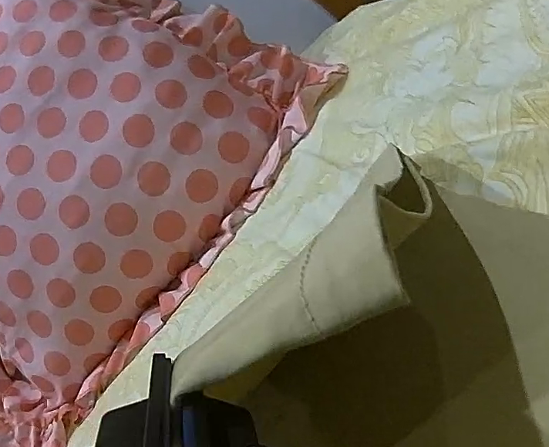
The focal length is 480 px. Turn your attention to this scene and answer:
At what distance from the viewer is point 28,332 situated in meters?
0.397

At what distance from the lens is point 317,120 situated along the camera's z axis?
37.4cm

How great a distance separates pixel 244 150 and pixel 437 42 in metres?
0.185

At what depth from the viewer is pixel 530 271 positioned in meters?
0.144

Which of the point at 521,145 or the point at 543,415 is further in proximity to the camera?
the point at 521,145

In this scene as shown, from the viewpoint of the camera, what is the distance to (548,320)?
12.7cm

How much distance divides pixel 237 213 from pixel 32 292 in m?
0.198

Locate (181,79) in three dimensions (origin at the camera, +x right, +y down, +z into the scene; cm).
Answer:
(-7.6, -12.4, 39.1)

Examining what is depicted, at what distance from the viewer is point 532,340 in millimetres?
128

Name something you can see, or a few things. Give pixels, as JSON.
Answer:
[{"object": "pants", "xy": [338, 271]}]

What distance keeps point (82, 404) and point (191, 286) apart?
15.9cm

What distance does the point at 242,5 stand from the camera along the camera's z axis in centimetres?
59.5

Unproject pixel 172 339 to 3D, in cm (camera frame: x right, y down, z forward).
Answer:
(-7.6, 8.8, 34.7)

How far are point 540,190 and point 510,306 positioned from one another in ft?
0.157

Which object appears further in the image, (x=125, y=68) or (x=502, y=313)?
(x=125, y=68)

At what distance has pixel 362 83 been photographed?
0.350 m

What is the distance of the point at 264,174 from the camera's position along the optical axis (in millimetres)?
392

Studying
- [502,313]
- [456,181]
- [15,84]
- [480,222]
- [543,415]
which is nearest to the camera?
[543,415]
